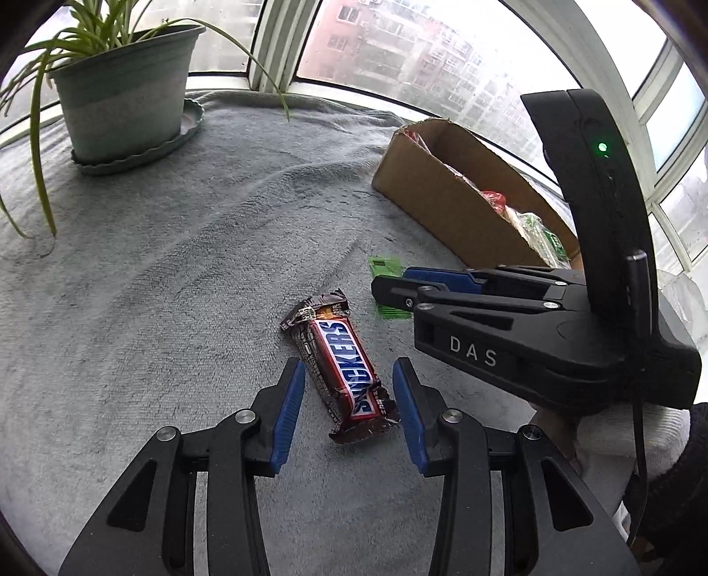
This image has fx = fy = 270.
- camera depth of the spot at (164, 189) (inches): 6
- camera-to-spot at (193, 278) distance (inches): 5
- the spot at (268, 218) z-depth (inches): 7
